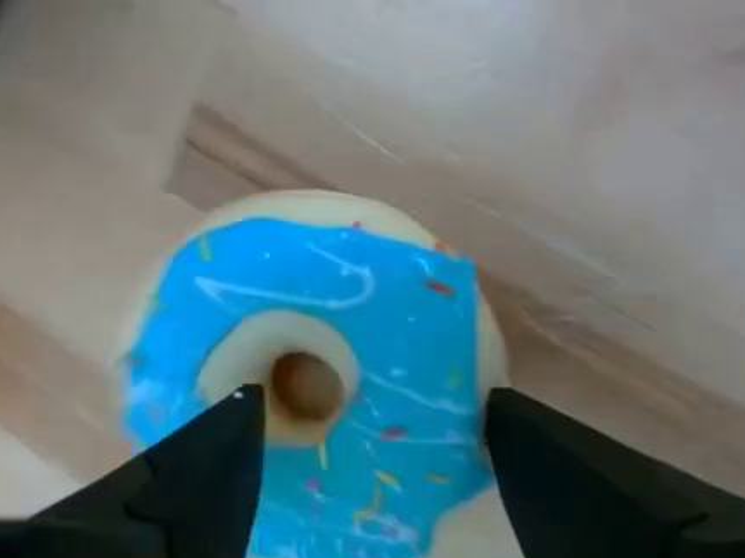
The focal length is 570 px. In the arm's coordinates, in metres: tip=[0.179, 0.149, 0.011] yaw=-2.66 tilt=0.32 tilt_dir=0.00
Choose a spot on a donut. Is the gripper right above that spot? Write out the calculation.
Donut: at (312, 301)
Going straight down, the gripper lands at: (378, 409)
Error right in the picture: about -0.011 m
Error up in the picture: about 0.022 m
Picture right, in the arm's axes = (cos(yaw), sin(yaw)) = (cos(-2.66), sin(-2.66)) = (-0.886, -0.463)
Picture up, in the arm's axes = (-sin(yaw), cos(yaw)) = (0.463, -0.886)
Move = error right * picture right + error up * picture up = -0.011 * (-0.886, -0.463) + 0.022 * (0.463, -0.886) = (0.020, -0.014) m
Target = tip + move = (0.179, 0.149) + (0.020, -0.014) = (0.199, 0.135) m
Length of the move = sqrt(0.020^2 + (-0.014)^2) = 0.024 m
Lined up (within 0.02 m)? 0.024 >= 0.02, so no
